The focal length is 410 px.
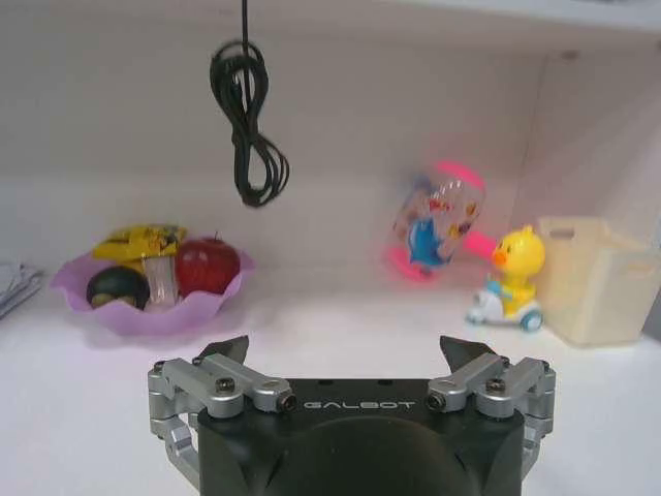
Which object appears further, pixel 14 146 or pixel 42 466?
pixel 14 146

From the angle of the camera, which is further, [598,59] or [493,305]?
[598,59]

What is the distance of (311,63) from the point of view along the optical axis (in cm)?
54.9

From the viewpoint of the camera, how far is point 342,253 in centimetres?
66.0

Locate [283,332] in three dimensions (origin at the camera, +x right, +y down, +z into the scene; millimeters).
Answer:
(-48, 93, 468)

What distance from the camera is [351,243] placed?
2.157 ft

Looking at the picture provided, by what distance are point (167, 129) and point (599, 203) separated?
592 mm

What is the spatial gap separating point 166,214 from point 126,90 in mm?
169

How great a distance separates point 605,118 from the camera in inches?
20.91

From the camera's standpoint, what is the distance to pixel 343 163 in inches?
23.91

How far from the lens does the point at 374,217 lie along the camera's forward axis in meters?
0.649

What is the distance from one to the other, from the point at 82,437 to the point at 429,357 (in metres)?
0.327

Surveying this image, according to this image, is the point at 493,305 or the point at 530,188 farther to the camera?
the point at 530,188

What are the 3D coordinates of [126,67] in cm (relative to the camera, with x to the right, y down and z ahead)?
(-25.0, -23.2, 50.6)

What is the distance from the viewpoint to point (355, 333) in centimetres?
47.4

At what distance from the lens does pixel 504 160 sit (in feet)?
2.188

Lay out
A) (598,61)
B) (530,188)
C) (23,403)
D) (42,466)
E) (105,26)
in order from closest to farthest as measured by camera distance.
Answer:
(42,466)
(23,403)
(105,26)
(598,61)
(530,188)

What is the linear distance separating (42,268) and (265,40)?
44.1 centimetres

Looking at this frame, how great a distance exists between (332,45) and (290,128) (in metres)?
0.123

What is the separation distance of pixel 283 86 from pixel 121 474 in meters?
0.477

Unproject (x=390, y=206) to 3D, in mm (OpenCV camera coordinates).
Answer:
(106, -73, 648)

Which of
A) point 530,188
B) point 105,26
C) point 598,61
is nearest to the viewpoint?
point 105,26

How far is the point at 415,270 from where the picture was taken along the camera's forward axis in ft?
2.007
